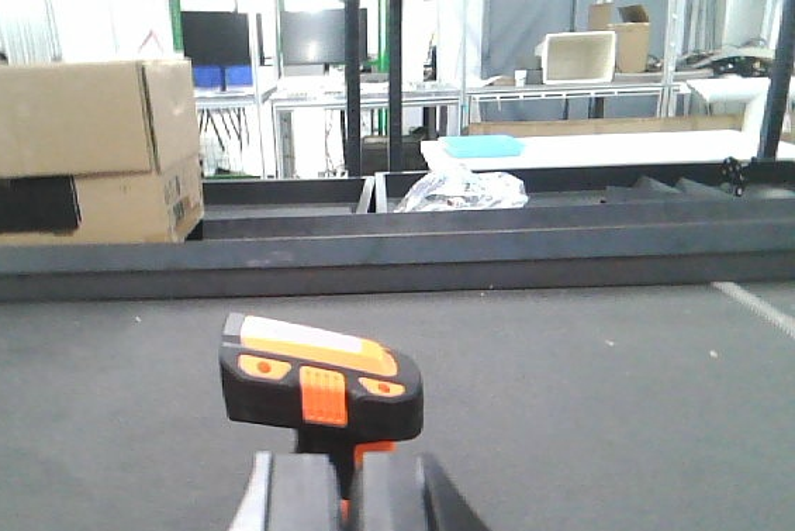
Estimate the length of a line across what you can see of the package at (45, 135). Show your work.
Physical size: about 23.0 cm
Edges: (43, 66), (49, 243)
Size in the image = sqrt((49 - 43)^2 + (243 - 66)^2) = 177 px
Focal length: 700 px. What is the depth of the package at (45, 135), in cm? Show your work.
Depth = focal length * physical size / size in the image = 700 * 23.0 / 177 = 91.0 cm
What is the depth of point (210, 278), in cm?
93.6
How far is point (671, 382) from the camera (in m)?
0.667
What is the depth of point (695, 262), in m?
0.905
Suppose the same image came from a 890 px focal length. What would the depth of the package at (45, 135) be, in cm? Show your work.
Depth = focal length * physical size / size in the image = 890 * 23.0 / 177 = 115.6 cm
